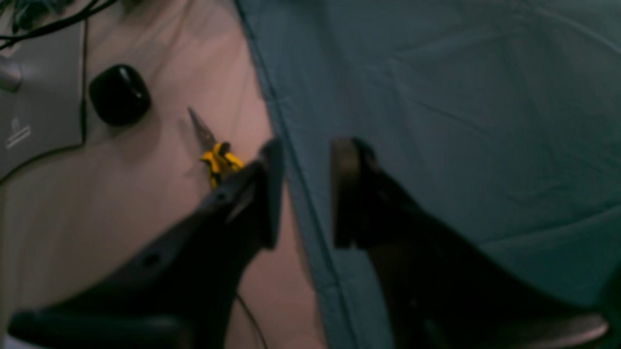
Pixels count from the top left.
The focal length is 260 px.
Operator: For this image, determine the depth of the spot at pixel (100,250). In cm, please. No need to be exact. Write numbers in words.
Robot: thirty-nine centimetres
Operator: How far away does the spot at pixel (19,35) sit from the point where this was shot in cm? No need to be exact. Write numbers in words.
Robot: forty-five centimetres
Operator: In the actual world, the spot at pixel (100,250) is how far from the spot at pixel (531,223) in cm? No need to be exact. Write numbers in words.
Robot: fifty-eight centimetres
Operator: distance camera the spot at pixel (253,87)
In cm, please. No need to be exact. Write numbers in words.
Robot: thirty-seven centimetres
Operator: Which is closer to where the photo was taken from, the spot at pixel (531,223) or the spot at pixel (124,71)?
Robot: the spot at pixel (531,223)
Operator: Quick sanity check: the spot at pixel (211,177) more than 70 centimetres out from the camera?
Robot: no
Operator: The spot at pixel (235,169) is how far from the camera in cm? No need to be exact. Write numbers in words.
Robot: thirty-five centimetres
